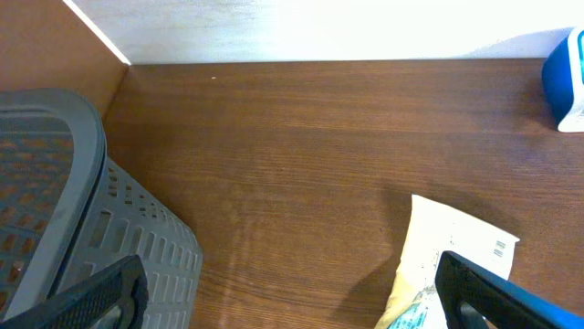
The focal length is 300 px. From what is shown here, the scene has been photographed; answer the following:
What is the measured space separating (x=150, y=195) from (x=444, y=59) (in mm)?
511

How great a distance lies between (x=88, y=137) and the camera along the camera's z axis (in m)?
0.195

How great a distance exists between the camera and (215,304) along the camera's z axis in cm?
40.7

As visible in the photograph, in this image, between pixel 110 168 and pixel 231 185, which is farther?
pixel 231 185

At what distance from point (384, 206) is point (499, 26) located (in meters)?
0.326

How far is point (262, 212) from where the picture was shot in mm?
454

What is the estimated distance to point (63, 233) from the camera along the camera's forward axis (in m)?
0.165

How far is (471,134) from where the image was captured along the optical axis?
448 millimetres

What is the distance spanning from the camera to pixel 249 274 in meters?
0.417

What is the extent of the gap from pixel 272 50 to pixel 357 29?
0.540 feet

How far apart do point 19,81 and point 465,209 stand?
0.688 m

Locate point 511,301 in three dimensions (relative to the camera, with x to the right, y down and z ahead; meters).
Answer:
(0.049, 0.030, 0.066)

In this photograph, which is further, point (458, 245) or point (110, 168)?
point (458, 245)

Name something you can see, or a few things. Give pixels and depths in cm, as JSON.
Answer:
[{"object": "grey basket", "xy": [64, 201], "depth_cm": 17.5}]

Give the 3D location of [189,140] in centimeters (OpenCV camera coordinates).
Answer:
(-19.0, -4.6, 54.0)

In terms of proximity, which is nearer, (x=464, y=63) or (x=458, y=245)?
(x=458, y=245)

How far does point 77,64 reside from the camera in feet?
1.793

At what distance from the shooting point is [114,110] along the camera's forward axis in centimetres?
61.0
